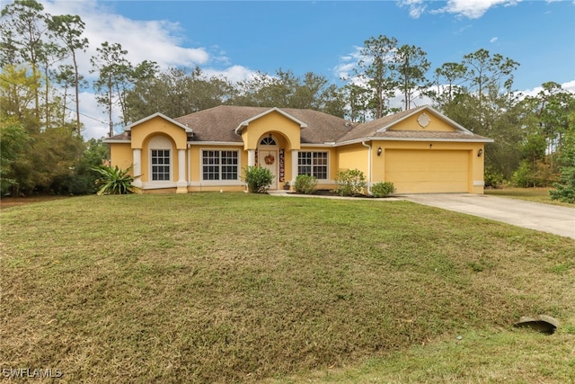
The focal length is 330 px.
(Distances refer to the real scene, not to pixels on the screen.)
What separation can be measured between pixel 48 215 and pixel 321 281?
715cm

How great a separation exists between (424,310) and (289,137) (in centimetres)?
1369

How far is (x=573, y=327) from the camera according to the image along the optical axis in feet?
13.5

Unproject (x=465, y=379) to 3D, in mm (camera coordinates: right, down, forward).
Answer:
(1725, 1807, 3162)

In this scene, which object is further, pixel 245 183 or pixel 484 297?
pixel 245 183

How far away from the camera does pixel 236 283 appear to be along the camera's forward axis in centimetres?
475

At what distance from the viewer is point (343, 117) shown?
36.5 m

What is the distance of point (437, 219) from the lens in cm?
852

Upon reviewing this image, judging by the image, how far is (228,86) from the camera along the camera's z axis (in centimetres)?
3459

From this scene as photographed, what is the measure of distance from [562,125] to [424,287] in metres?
42.9

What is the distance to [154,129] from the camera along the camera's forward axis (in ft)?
52.0

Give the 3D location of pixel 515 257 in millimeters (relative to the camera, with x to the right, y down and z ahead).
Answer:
(4362, 1256, 6262)

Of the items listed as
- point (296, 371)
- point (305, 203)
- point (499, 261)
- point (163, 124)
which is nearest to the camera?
point (296, 371)

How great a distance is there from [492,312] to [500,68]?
1376 inches

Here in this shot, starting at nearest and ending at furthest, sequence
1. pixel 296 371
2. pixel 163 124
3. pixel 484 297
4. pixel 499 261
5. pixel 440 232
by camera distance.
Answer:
pixel 296 371, pixel 484 297, pixel 499 261, pixel 440 232, pixel 163 124

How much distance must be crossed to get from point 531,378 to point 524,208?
10325 mm

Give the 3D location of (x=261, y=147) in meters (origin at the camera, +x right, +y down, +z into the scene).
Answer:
(-1.41, -2.43, 18.06)

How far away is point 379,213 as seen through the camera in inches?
356

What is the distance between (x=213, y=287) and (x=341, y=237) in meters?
2.99

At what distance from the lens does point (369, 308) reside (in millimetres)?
4465

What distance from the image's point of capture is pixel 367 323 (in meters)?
4.21

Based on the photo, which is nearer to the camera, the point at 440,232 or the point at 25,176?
the point at 440,232

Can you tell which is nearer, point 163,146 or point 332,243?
point 332,243
